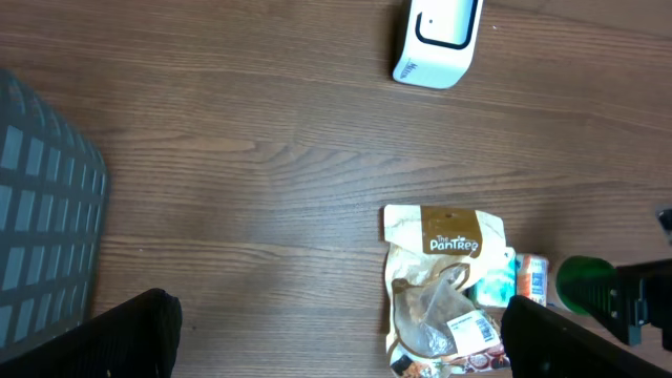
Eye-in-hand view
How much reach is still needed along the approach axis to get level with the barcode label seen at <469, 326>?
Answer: about 19.8 cm
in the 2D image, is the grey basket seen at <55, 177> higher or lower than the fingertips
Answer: higher
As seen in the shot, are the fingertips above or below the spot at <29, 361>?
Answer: above
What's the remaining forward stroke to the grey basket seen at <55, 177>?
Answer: about 16.1 cm
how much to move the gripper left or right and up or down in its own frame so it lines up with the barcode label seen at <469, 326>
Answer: right by 14.5 cm and down by 22.5 cm
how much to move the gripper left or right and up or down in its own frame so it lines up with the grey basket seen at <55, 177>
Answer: left by 21.3 cm and down by 3.1 cm
